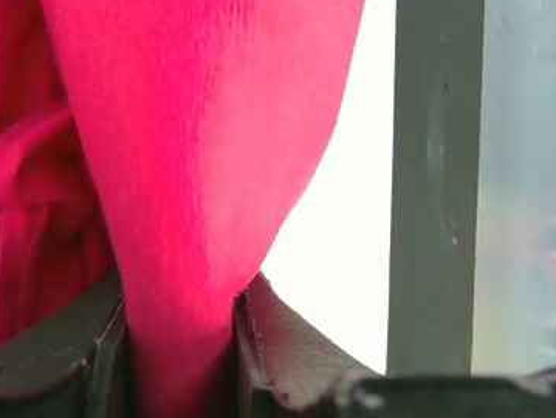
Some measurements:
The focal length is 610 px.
<question>Please give distance of pixel <104, 172> from pixel <34, 332>. (Unit: metres) Digits only.</question>
<answer>0.027</answer>
<question>Calculate the distance from pixel <223, 102> to pixel <268, 124>. (Unit: metres) Digits only.</question>
<answer>0.011</answer>
<question>In this image, is pixel <299, 378> over 0.1 meters away from the camera? (yes/no)</question>
<answer>No</answer>
<question>Estimate how far from the lens pixel <465, 96> is. (Unit: metres) Digits only.</question>
<answer>0.385</answer>
<question>How much distance separates the camera from pixel <431, 246>? (Unit: metres) Digits only.</question>
<answer>0.355</answer>
<question>depth of the t-shirt seen at <203, 90>
(Unit: metres) Digits only.</question>
<answer>0.091</answer>
<question>How far away does pixel <223, 102> sit from the point where this was shot? (Unit: metres) Digits only.</question>
<answer>0.093</answer>
